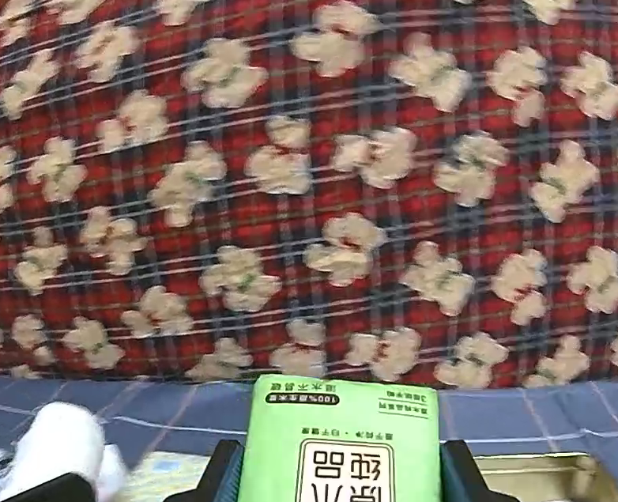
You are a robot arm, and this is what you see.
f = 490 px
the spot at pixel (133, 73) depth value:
18 in.
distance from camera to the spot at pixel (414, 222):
19 in.
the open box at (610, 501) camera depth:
9 in.
